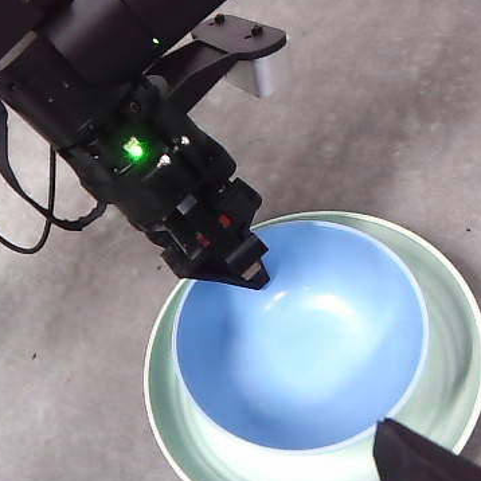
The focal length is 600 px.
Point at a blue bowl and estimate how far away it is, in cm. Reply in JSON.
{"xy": [294, 363], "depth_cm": 37.1}
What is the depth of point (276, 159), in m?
0.461
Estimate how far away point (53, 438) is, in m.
0.433
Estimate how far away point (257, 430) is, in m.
0.337
